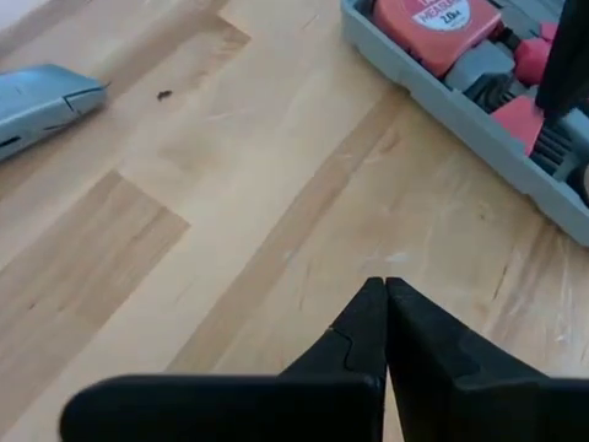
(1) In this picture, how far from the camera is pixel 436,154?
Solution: 20.4 cm
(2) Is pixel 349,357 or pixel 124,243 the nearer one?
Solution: Pixel 349,357
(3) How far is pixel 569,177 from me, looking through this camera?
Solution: 19.0 cm
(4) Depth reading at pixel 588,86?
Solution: 15.6 cm
